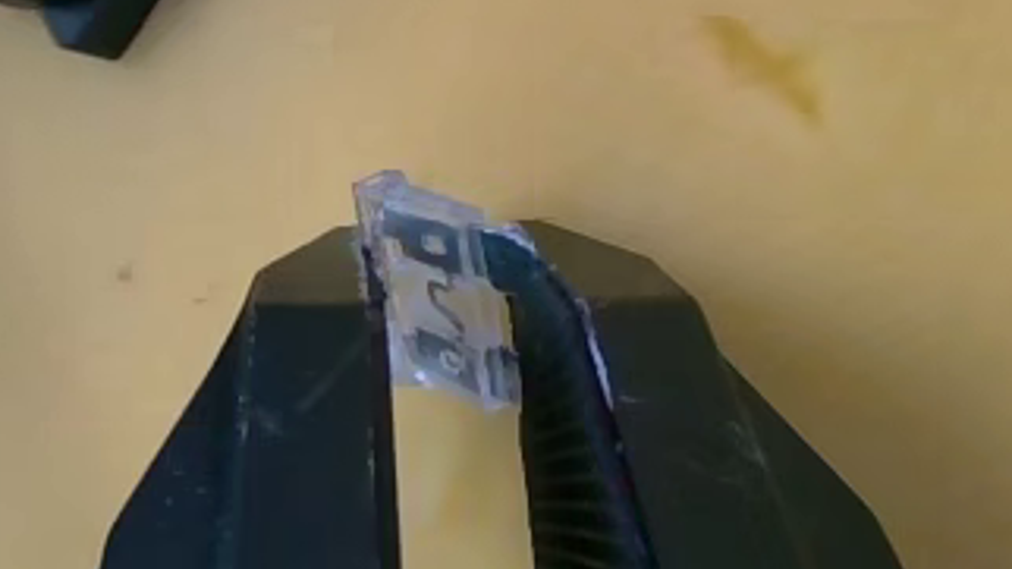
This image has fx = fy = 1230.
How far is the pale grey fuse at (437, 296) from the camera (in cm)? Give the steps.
Physical size: about 1.7 cm
Edges: (423, 190), (450, 389)
Size in pixels = sqrt((450 - 423)^2 + (389 - 190)^2) = 201 px
Depth = focal length * physical size / size in pixels = 1230 * 1.7 / 201 = 10.4 cm
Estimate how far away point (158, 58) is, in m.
0.141
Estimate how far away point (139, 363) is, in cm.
13.5
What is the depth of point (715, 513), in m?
0.065
